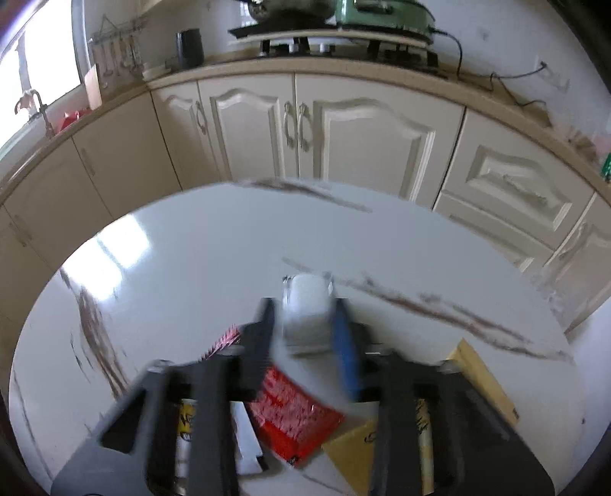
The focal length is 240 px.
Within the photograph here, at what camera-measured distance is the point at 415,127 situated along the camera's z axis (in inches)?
16.80

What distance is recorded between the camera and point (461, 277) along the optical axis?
0.472 ft

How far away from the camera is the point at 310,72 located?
45.4 cm

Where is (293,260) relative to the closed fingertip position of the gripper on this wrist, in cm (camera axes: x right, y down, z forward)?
(-0.8, -2.6, 3.0)

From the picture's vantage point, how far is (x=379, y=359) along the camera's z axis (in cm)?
7.5

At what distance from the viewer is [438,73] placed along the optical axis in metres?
0.424

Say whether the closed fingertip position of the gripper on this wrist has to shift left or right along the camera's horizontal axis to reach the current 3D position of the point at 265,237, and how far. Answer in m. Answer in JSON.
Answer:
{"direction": "left", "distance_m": 0.028}

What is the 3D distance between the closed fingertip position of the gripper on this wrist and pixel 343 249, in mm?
55

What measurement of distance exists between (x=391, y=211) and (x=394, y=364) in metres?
0.143

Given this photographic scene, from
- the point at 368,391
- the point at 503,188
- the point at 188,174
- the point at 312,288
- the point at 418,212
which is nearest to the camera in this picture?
the point at 368,391

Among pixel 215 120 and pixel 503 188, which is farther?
pixel 215 120

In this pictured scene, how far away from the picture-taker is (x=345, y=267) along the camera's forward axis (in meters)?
0.154

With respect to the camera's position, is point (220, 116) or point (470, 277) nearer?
point (470, 277)

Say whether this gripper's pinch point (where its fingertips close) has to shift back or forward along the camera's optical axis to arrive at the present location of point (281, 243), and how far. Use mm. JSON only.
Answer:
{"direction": "forward", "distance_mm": 39}

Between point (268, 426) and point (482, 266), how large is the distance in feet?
0.606

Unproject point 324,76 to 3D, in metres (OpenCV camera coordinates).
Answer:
(0.049, -0.387, 0.447)

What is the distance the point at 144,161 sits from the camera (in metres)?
0.929

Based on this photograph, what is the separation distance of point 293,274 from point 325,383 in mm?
71

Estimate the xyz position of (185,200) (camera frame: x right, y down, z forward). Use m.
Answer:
(-0.114, -0.042, 0.207)

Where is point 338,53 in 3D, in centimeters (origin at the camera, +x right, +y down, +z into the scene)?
(10.4, -55.1, 51.5)

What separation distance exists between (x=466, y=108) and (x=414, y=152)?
0.169 metres

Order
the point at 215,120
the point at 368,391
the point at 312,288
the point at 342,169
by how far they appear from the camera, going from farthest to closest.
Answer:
1. the point at 215,120
2. the point at 342,169
3. the point at 312,288
4. the point at 368,391

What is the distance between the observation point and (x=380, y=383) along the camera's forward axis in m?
0.066

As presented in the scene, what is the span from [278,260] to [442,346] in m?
0.120

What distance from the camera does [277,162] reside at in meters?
0.720

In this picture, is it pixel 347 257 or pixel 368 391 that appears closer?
pixel 368 391
